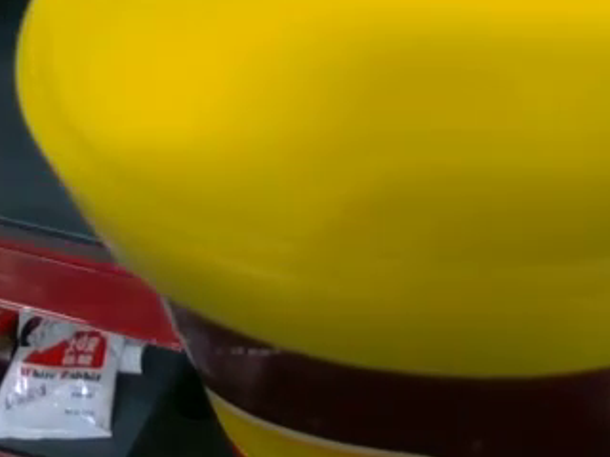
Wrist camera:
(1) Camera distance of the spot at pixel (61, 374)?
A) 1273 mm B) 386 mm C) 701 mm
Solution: C) 701 mm
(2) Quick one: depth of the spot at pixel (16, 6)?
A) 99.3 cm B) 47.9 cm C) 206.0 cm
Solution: B) 47.9 cm
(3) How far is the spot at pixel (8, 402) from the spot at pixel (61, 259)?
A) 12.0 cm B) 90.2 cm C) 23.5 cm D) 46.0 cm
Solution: D) 46.0 cm
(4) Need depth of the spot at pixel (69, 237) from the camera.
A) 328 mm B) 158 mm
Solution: A) 328 mm
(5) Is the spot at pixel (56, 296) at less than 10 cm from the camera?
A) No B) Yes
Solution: A) No
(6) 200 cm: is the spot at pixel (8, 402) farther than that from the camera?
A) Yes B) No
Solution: B) No
